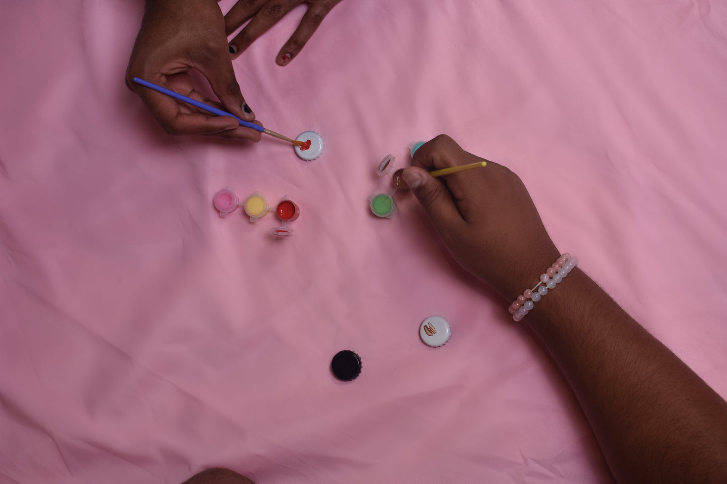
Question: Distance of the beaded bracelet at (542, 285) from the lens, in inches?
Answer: roughly 19.2 inches

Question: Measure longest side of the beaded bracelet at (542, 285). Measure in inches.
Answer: roughly 2.8 inches

